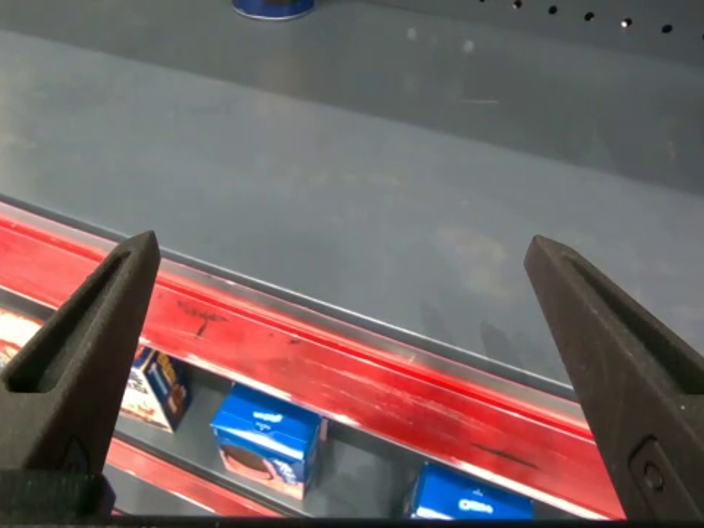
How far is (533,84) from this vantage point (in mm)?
569

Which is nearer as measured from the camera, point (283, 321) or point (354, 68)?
point (283, 321)

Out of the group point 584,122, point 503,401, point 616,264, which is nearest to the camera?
point 503,401

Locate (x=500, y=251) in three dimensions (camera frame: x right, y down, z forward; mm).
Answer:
(124, -10, 415)

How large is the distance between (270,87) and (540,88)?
311 millimetres

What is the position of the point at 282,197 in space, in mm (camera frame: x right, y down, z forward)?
(-66, -63, 448)

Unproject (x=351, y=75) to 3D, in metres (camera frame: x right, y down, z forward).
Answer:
(-0.002, -0.228, 0.579)

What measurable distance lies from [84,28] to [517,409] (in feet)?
1.977

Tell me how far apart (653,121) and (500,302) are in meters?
0.325

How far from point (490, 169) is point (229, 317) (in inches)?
12.26

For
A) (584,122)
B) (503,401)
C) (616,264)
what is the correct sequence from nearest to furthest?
(503,401) → (616,264) → (584,122)

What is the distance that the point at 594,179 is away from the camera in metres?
0.486

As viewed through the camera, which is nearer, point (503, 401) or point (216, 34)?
point (503, 401)

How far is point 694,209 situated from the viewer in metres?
0.460

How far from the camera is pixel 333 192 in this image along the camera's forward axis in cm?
45.9

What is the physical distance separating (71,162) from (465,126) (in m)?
0.412

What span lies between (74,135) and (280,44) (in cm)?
26.3

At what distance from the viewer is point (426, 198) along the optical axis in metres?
0.465

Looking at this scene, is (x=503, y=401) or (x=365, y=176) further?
(x=365, y=176)

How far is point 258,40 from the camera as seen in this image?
568 millimetres

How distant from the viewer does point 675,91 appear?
0.540 metres

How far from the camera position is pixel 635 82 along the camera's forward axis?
55.0 cm

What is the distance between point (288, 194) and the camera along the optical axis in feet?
1.483
